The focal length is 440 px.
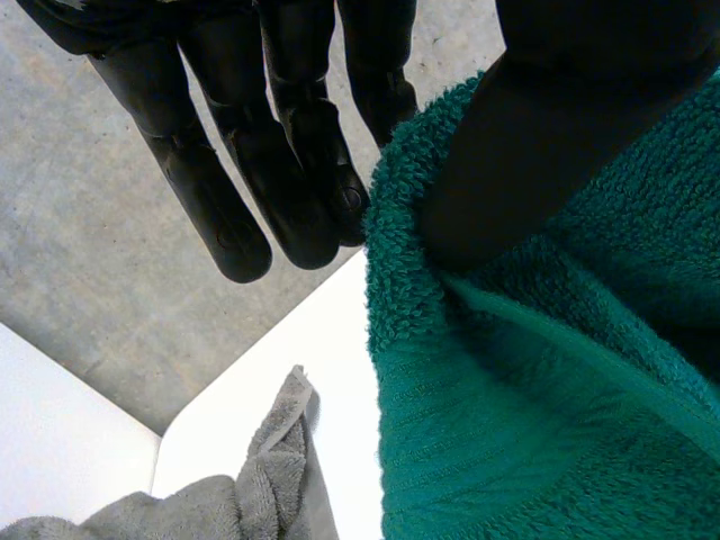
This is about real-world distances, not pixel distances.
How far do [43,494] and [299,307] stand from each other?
369 mm

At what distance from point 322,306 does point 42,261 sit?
0.37 metres

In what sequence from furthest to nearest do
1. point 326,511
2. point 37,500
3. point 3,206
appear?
point 3,206 → point 37,500 → point 326,511

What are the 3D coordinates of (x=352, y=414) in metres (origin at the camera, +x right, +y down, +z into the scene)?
(-0.007, 0.126, 0.395)

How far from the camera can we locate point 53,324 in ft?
1.95

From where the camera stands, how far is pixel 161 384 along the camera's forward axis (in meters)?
0.66

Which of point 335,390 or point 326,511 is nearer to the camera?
point 326,511

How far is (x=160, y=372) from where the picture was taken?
653 millimetres

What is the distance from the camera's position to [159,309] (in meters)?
0.63

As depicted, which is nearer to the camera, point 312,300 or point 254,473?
point 254,473

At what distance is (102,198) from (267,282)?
244 mm

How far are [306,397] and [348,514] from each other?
11.6cm

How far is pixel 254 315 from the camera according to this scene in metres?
0.67

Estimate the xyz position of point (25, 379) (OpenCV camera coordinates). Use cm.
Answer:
(-39.9, 12.6, 52.0)

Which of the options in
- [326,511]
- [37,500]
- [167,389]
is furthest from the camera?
[167,389]

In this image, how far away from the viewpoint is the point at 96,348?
617 millimetres

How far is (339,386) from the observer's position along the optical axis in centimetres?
44.2

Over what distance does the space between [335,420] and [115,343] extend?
39.5 cm

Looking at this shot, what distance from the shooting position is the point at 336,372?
0.46 metres

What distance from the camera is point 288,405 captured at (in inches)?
15.01

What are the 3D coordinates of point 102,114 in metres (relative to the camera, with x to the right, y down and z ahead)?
(-0.321, -0.199, 0.545)

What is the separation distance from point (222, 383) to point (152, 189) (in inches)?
11.45

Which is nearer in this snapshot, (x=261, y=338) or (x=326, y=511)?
(x=326, y=511)
